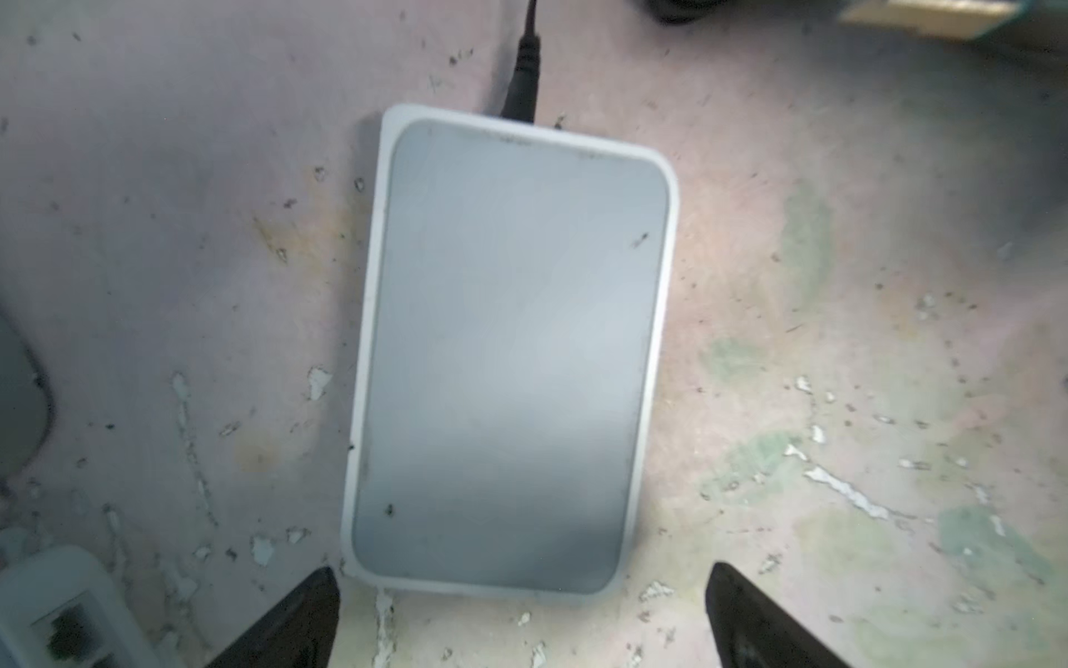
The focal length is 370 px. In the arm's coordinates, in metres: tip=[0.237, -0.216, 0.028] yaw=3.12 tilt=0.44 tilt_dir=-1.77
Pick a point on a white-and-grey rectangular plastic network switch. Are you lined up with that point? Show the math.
White-and-grey rectangular plastic network switch: at (508, 358)
Going straight down, the gripper lands at: (516, 582)
Error right in the image ≈ -0.003 m
Error up in the image ≈ 0.052 m
Image right, in the arm's axes = (cos(yaw), sin(yaw)) = (cos(3.12), sin(3.12)) = (-1.000, 0.022)
Image up, in the arm's axes = (-sin(yaw), cos(yaw)) = (-0.022, -1.000)
Move = error right × image right + error up × image up = -0.003 × (-1.000, 0.022) + 0.052 × (-0.022, -1.000) = (0.002, -0.052) m
Target = tip + move = (0.237, -0.216) + (0.002, -0.052) = (0.239, -0.268) m
Length of the move = √(0.002² + (-0.052)²) = 0.052 m
Lined up (within 0.02 m)? 0.052 ≥ 0.02, so no
